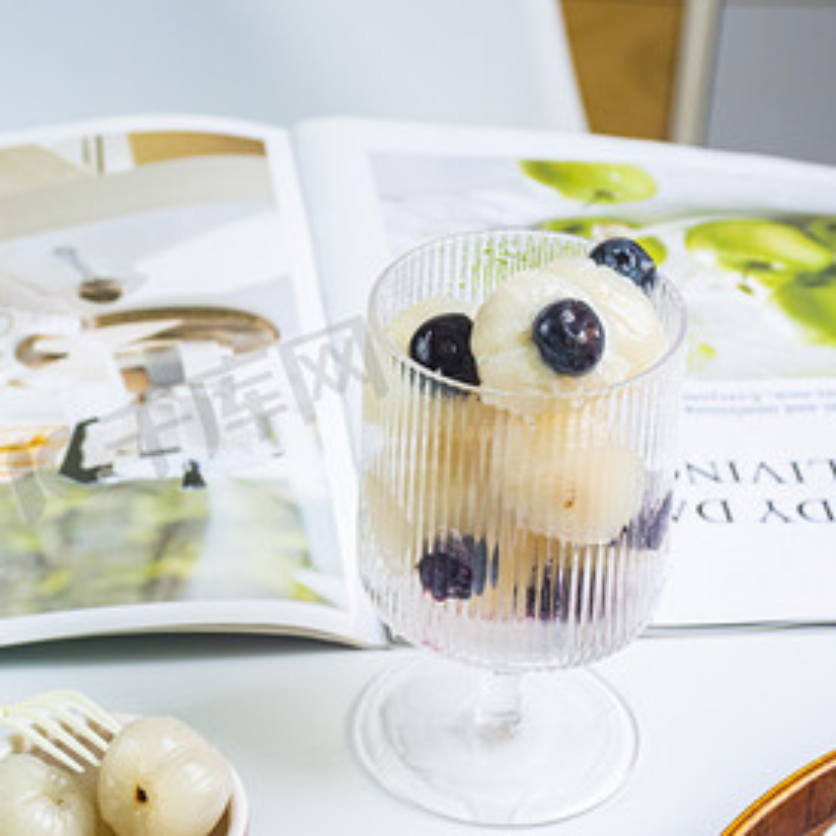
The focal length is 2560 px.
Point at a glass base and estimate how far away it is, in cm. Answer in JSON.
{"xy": [490, 746], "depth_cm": 64.1}
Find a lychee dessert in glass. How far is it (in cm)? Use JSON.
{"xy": [515, 512], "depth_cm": 57.8}
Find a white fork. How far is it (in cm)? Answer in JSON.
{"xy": [25, 718], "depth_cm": 58.7}
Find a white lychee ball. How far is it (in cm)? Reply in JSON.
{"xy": [162, 785], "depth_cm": 55.0}
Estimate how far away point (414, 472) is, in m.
0.59
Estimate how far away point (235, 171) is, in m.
0.83
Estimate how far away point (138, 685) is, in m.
0.66
